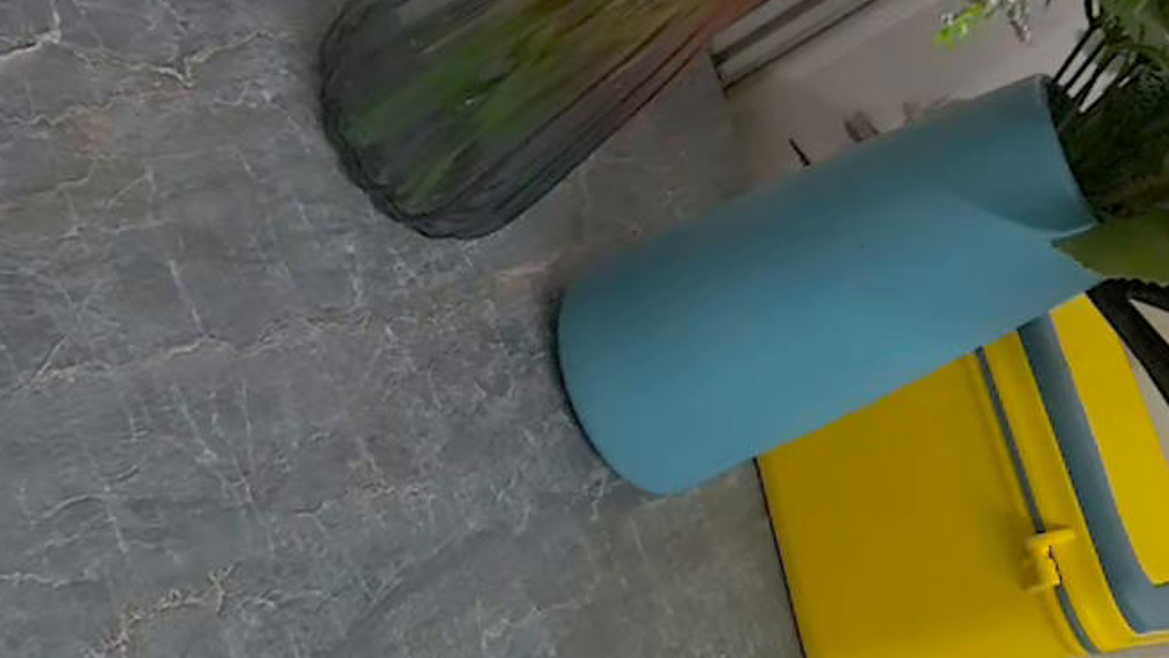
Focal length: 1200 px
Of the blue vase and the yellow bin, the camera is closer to the blue vase.
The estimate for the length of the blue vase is 20 cm.
